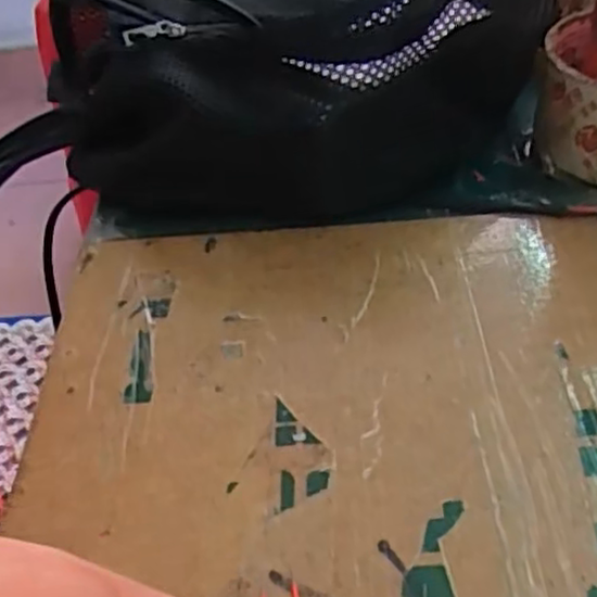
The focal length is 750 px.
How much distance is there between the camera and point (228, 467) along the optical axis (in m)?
0.242

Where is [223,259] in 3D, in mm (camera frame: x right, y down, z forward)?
(-31, -16, 317)

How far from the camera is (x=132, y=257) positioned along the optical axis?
32.1 cm

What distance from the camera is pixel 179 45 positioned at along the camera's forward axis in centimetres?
34.2

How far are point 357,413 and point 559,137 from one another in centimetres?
16.5

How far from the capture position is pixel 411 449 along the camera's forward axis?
9.51 inches

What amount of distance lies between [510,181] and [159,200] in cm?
16.0

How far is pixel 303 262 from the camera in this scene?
31.1 centimetres

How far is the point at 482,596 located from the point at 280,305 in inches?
5.21

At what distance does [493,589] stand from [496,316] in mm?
103

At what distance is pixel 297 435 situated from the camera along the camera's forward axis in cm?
24.9

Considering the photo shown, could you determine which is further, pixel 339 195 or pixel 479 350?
pixel 339 195

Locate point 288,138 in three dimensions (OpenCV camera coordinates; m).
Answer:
(-0.004, -0.064, 0.299)

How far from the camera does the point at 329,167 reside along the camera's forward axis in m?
0.312

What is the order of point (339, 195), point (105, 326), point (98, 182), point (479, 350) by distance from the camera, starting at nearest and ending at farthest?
point (479, 350) → point (105, 326) → point (339, 195) → point (98, 182)

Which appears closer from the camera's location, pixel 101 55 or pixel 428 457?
pixel 428 457

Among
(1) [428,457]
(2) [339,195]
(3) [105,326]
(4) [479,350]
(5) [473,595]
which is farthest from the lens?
(2) [339,195]

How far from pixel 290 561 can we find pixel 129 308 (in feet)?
0.413

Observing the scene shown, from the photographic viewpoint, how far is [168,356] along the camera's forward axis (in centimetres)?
28.1

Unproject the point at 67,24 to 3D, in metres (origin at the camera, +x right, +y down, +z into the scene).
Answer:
(-0.119, -0.143, 0.395)

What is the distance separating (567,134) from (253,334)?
166 millimetres

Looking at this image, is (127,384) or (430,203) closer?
(127,384)

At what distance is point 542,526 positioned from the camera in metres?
0.217
